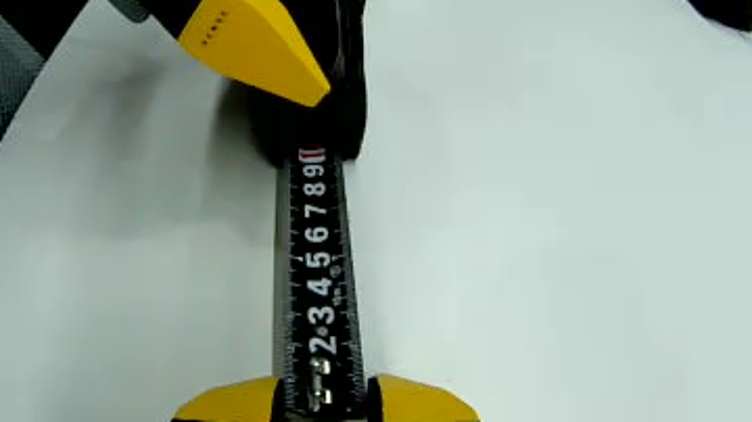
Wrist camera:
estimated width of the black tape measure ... 0.8 inches
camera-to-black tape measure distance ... 4.8 inches
